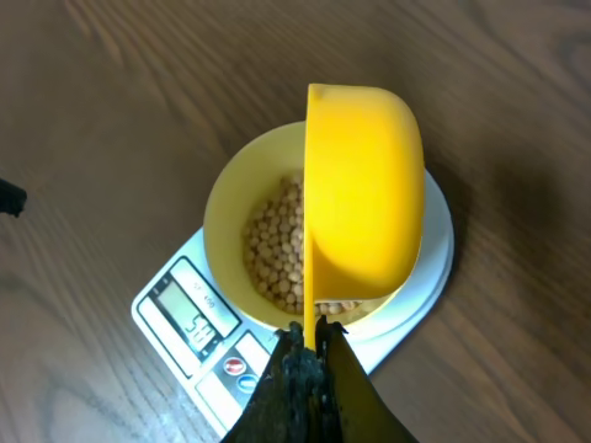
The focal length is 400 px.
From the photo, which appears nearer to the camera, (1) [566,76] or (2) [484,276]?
(2) [484,276]

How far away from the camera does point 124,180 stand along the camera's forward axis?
0.345 meters

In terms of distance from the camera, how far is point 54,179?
1.182 feet

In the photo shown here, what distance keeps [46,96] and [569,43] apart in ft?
1.522

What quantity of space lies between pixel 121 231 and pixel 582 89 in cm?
37.5

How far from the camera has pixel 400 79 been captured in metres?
0.321

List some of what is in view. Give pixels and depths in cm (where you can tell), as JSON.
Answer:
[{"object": "beans", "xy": [275, 247], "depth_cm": 24.9}, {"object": "bright yellow scoop", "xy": [365, 185]}, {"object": "bowl", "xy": [232, 209], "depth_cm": 24.8}]

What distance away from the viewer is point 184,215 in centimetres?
32.4

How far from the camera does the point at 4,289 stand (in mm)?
338

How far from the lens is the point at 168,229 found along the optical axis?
324 mm

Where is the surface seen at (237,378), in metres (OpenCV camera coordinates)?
(-0.038, 0.103, 0.263)

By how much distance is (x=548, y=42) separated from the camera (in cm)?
30.5

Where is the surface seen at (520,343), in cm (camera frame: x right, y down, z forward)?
(14.4, 7.8, 25.3)

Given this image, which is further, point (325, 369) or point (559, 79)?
point (559, 79)

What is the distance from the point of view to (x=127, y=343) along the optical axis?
30.3 cm

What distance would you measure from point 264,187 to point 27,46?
0.342 metres

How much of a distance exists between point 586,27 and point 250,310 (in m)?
0.330
